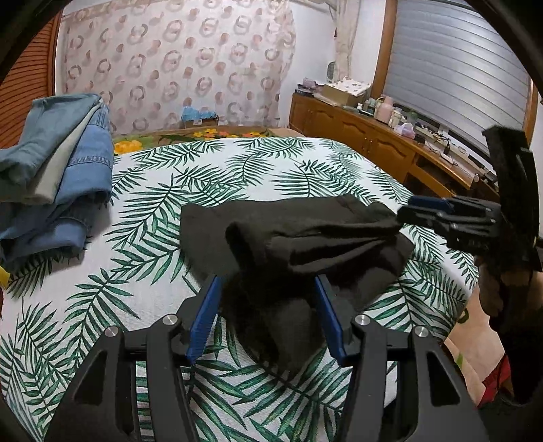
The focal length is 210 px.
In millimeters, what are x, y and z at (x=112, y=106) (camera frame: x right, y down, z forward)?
(-1395, -1100, 1265)

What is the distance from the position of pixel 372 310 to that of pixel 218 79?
6.913ft

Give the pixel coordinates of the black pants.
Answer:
(295, 235)

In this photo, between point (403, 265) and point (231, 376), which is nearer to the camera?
point (231, 376)

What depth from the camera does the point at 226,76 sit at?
1575 millimetres

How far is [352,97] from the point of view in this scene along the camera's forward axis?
1433 millimetres

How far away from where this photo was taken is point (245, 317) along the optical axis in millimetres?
137

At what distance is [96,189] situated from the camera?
15.5cm

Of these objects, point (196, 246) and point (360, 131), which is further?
point (360, 131)

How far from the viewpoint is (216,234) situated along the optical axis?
0.181 m

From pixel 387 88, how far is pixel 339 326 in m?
2.128

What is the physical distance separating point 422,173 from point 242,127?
1241 mm

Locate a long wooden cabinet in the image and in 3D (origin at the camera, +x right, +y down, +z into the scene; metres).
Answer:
(367, 136), at (0.739, -0.677, 1.315)

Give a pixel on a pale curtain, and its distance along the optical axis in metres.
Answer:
(176, 61), 1.290 metres

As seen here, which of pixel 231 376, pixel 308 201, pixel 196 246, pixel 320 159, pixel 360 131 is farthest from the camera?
pixel 360 131

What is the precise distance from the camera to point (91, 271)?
0.456 feet

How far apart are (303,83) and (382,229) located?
2.232 meters

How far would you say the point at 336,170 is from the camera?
1.173ft

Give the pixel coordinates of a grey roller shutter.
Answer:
(458, 68)

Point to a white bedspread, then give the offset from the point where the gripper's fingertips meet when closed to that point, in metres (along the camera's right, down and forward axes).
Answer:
(288,160), offset (0.039, -0.154, 0.224)

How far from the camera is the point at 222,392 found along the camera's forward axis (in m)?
0.098

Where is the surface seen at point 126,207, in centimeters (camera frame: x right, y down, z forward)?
(-16.5, -2.4, 20.7)
